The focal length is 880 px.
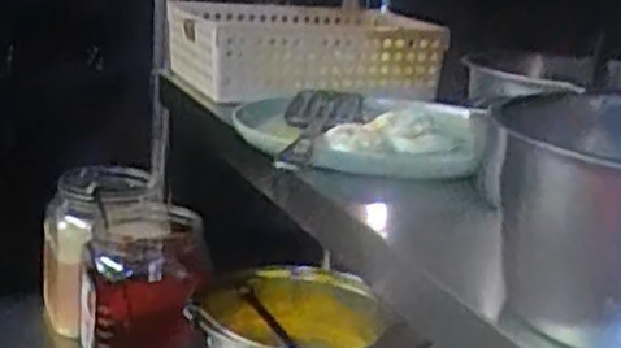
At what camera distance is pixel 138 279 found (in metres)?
0.92

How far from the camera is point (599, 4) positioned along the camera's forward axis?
2.728 feet

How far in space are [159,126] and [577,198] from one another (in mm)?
776

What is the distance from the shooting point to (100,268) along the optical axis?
3.061ft

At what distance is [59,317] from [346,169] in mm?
468

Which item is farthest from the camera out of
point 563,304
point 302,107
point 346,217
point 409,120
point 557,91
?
point 302,107

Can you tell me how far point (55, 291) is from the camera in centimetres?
101.1

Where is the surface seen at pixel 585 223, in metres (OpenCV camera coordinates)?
(0.127, 0.023, 0.410)

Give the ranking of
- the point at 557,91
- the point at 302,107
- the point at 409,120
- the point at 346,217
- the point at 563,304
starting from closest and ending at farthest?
1. the point at 563,304
2. the point at 557,91
3. the point at 346,217
4. the point at 409,120
5. the point at 302,107

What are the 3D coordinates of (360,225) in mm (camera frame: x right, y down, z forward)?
(39, 40, 686)

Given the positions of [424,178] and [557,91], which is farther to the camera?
[424,178]

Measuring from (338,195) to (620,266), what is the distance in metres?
0.32

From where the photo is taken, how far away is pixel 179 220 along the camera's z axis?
0.97 metres

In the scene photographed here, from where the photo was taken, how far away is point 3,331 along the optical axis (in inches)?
42.94

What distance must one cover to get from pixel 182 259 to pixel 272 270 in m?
0.10

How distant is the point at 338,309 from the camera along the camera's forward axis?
0.95 metres

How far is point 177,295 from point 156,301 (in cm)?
2.4

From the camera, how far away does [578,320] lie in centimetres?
42.1

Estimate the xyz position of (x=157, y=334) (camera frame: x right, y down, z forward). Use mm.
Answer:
(-158, 166, 903)

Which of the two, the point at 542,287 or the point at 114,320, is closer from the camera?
the point at 542,287

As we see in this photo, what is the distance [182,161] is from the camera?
3.355ft

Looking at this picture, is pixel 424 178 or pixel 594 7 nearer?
pixel 424 178

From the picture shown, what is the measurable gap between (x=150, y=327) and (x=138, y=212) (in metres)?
0.15
